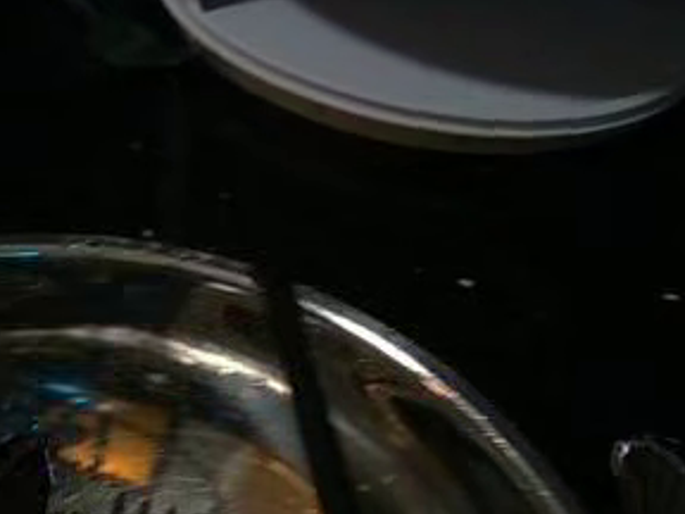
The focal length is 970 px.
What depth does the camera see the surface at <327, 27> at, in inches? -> 14.7 inches
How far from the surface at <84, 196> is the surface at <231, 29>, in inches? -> 3.6 inches
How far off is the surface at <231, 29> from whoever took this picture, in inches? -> 14.5 inches
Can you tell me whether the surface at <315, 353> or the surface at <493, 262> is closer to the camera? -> the surface at <315, 353>
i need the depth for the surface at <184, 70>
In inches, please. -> 14.9 inches
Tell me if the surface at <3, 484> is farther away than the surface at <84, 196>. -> no
